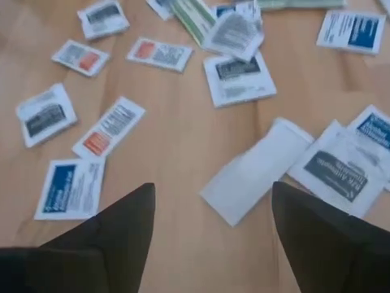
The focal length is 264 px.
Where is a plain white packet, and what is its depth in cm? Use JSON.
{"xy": [256, 170], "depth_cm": 18.6}
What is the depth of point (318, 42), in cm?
23.5
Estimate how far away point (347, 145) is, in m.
0.186
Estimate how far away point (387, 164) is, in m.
0.177
